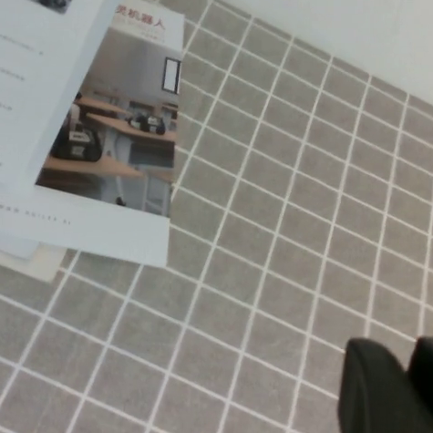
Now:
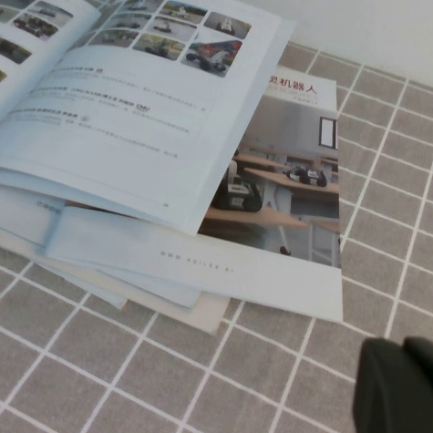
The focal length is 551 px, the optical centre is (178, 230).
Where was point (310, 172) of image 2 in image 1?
[150, 119]
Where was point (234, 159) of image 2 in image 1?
[77, 103]
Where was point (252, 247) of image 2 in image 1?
[89, 198]
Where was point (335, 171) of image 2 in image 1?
[174, 119]
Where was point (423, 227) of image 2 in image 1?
[245, 176]
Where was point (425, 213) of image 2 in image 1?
[248, 162]
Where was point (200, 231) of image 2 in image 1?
[38, 183]
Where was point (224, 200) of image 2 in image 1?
[65, 148]
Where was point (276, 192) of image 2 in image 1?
[117, 141]
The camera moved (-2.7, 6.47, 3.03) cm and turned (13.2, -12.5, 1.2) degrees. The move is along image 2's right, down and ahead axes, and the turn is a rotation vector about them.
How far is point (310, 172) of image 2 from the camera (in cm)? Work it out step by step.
Match in image 1: (150, 119)
Lens distortion: small
Corrected for the turn = (150, 119) rotated by (-13.2, 12.5, -1.2) degrees = (270, 247)
Disparity in y = 247 − 172 = 75 px
Pixels from centre = 247 − 230 = 17 px
Depth = (focal length × move down − pixels from centre × move ahead) ÷ disparity = (551 × 6.47 − 17 × 3.03) ÷ 75 = (3564.97 − 51.51) ÷ 75 = 3513.46 ÷ 75 = 46.8 cm
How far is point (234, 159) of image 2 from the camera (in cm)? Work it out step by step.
Match in image 1: (77, 103)
Lens distortion: small
Corrected for the turn = (77, 103) rotated by (-13.2, 12.5, -1.2) degrees = (199, 234)
Disparity in y = 234 − 159 = 75 px
Pixels from centre = 234 − 230 = 4 px
Depth = (focal length × move down − pixels from centre × move ahead) ÷ disparity = (551 × 6.47 − 4 × 3.03) ÷ 75 = (3564.97 − 12.12) ÷ 75 = 3552.85 ÷ 75 = 47.4 cm
